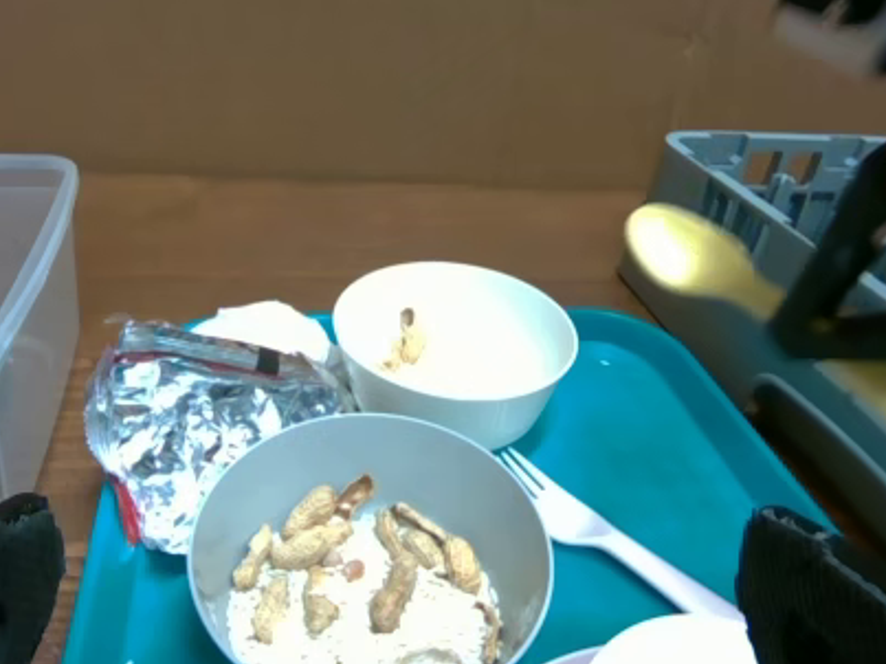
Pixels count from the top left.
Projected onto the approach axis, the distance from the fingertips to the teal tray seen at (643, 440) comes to 0.22 meters.
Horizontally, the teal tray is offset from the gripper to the right.
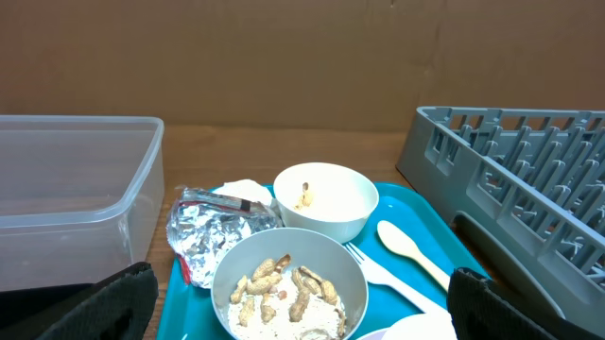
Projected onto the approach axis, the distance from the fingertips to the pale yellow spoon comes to 0.20 meters.
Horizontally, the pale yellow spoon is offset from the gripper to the right.
